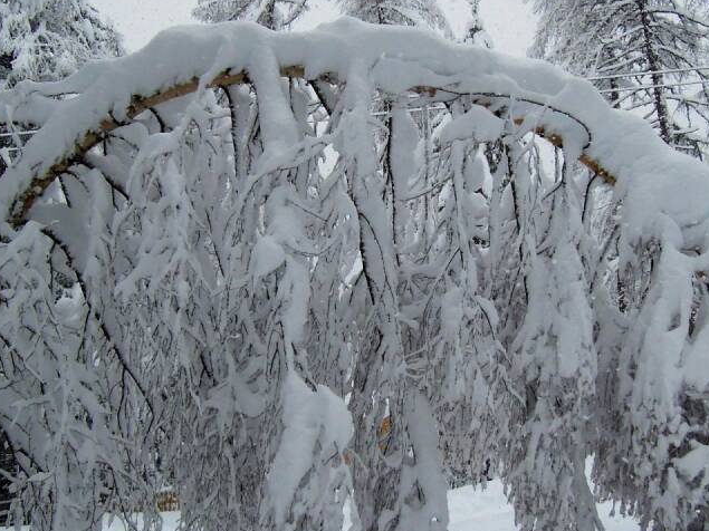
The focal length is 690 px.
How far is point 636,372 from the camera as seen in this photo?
3.91 metres

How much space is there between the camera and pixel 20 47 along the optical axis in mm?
12303

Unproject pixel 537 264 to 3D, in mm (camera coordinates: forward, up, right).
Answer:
(4171, 5, 1124)

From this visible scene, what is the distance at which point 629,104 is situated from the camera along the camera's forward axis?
466 inches

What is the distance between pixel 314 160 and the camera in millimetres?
3688

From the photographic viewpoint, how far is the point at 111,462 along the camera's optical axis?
12.7ft

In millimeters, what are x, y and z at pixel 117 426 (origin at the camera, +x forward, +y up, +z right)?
(4211, -958, -1407)

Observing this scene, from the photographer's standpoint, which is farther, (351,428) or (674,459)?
(674,459)

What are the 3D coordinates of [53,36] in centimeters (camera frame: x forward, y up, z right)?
(1276, 425, -555)

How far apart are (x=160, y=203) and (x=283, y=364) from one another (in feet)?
3.19

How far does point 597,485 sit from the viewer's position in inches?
173

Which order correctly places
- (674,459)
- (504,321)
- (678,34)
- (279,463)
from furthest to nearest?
(678,34)
(504,321)
(674,459)
(279,463)

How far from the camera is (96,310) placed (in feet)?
12.8

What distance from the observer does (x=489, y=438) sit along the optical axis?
4.12 m

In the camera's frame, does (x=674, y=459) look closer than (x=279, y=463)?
No

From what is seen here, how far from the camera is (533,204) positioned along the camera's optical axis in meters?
4.22

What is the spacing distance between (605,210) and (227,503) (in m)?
3.17

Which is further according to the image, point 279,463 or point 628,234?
point 628,234

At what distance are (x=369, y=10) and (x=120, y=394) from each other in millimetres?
11157

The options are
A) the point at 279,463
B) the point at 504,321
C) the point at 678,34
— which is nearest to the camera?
the point at 279,463

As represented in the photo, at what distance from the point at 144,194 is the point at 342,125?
1.07 metres

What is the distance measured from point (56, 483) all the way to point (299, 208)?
1.92 meters

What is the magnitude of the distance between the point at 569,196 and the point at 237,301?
2121 mm
